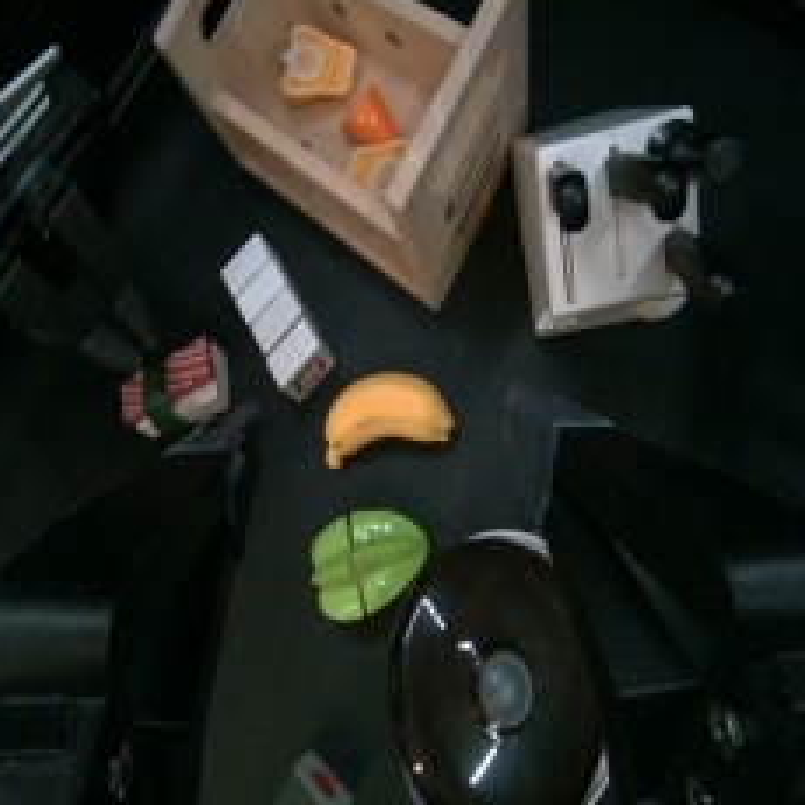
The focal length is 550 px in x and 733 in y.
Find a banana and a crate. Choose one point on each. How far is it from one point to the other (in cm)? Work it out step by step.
Banana: at (397, 421), depth ≈ 37.2 cm
Crate: at (348, 92), depth ≈ 45.0 cm
Offset in the image plane ≈ 19.8 cm
Depth offset = 45.0 - 37.2 = 7.8 cm
Straight-line distance = √(offset in the image plane² + depth offset²) = √(19.8² + 7.8²) = 21.3 cm
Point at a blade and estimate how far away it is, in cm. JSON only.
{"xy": [572, 201], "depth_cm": 21.9}
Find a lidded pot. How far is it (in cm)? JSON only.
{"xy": [488, 670], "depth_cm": 27.6}
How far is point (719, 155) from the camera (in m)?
0.20
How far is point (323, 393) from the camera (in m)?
0.42
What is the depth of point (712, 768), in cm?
7.7
